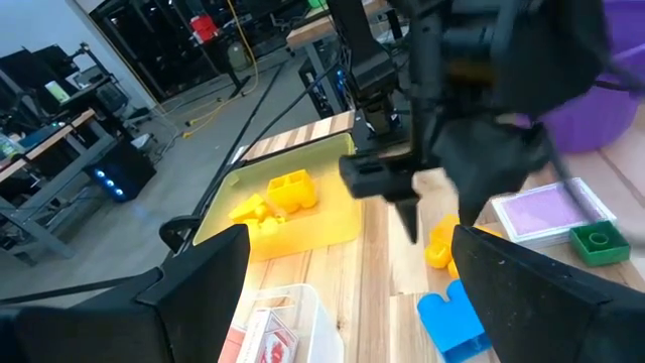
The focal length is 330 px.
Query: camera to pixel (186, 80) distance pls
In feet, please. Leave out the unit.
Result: 16.7
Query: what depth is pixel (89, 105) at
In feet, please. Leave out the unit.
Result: 12.1
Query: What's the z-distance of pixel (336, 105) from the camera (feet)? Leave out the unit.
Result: 6.4
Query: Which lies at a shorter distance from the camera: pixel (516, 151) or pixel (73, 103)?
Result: pixel (516, 151)
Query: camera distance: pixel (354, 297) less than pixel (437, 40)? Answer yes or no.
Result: no
